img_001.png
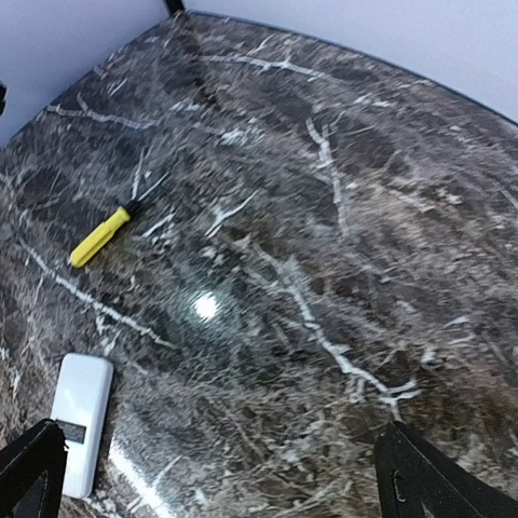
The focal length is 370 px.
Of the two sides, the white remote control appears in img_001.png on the left.
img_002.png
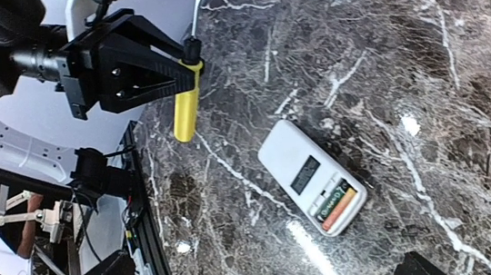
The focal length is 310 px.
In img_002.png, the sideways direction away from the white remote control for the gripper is left.
